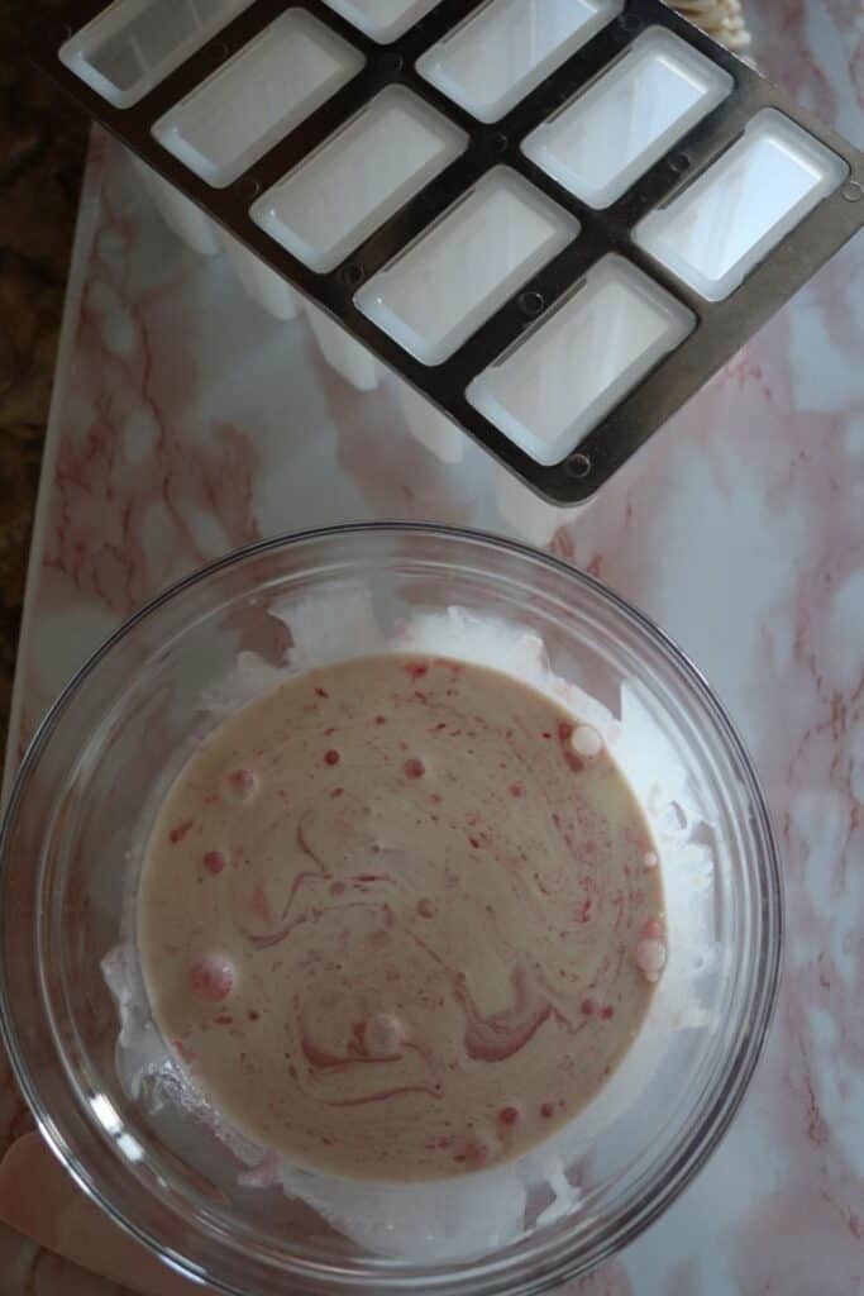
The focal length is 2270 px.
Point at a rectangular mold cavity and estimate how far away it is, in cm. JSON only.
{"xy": [580, 360], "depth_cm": 64.6}
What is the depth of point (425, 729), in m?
0.68
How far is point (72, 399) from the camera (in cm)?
71.4
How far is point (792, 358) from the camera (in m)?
0.71
